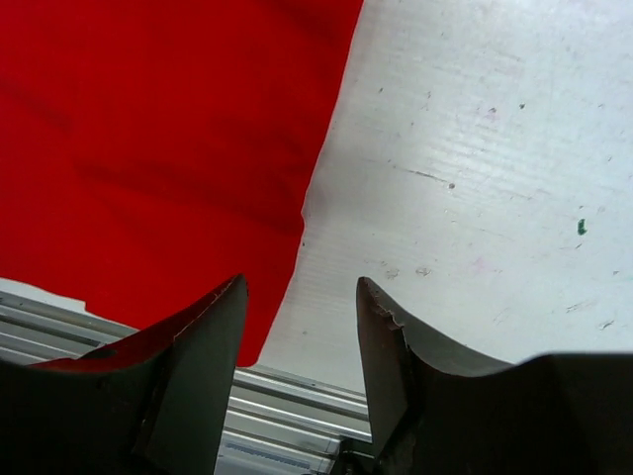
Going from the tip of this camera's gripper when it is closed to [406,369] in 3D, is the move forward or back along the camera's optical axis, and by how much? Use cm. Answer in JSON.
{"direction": "back", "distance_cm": 8.0}

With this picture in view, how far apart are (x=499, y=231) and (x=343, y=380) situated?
5.41 inches

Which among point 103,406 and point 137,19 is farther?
point 137,19

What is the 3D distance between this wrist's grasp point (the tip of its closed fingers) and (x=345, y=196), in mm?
55

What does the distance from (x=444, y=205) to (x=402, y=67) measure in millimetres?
63

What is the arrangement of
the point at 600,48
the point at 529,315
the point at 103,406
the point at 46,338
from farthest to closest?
the point at 46,338 → the point at 529,315 → the point at 600,48 → the point at 103,406

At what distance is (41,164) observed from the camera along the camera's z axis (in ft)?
0.64

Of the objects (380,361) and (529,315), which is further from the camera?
(529,315)

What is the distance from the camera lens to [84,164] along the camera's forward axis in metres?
0.19

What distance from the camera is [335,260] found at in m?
0.20

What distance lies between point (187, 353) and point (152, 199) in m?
0.13

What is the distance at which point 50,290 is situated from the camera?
9.35 inches

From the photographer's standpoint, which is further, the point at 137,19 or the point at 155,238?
the point at 155,238

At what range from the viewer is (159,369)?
6.8 centimetres

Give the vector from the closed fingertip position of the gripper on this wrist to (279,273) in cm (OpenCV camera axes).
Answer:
(-1.4, 0.0, 6.0)

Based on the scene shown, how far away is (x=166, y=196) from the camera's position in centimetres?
19.0

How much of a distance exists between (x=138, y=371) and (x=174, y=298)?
0.565 ft

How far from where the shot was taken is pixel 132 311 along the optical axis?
0.757 ft

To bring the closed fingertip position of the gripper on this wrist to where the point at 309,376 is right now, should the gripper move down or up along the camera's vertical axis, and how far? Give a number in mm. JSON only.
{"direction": "down", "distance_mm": 71}

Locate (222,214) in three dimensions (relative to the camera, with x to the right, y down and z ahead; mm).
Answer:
(-47, -15, 193)

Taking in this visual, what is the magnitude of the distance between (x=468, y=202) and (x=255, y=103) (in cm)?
10.3

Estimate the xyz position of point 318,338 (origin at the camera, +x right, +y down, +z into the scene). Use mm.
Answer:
(1, 58, 236)

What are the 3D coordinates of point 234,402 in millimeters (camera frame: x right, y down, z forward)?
(-61, 118, 287)

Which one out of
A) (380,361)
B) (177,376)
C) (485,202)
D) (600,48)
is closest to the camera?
(177,376)

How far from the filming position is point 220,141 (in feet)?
0.57

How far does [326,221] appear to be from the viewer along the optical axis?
0.19 metres

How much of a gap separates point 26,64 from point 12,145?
0.151 ft
